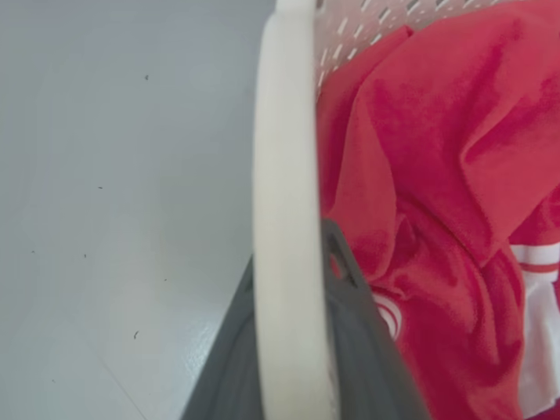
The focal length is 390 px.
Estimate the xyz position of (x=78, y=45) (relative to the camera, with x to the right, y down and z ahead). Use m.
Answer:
(-0.116, -0.095, 0.216)

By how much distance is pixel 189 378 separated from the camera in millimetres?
213

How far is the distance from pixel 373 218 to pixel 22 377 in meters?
0.204

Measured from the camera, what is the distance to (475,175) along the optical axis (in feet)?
0.433

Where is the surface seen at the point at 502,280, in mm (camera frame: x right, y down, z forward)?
(87, 28, 146)

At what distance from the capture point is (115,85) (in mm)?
216

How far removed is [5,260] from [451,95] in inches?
9.27

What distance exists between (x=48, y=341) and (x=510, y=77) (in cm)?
24.9

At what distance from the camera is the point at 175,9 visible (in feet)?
0.709

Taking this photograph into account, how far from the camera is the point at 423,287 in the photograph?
0.470 feet

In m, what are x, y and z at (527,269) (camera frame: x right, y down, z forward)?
(0.103, 0.025, 0.153)

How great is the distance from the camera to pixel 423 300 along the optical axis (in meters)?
0.147

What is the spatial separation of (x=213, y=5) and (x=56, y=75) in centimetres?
9.8

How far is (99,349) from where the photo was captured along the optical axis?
0.699 ft

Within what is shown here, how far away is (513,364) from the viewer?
0.456ft

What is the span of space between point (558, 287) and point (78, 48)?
269mm

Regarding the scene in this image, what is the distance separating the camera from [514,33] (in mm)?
124

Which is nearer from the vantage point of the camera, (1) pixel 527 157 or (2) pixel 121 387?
(1) pixel 527 157

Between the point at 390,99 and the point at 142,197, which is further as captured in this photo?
the point at 142,197

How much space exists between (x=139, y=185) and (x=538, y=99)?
0.638 feet
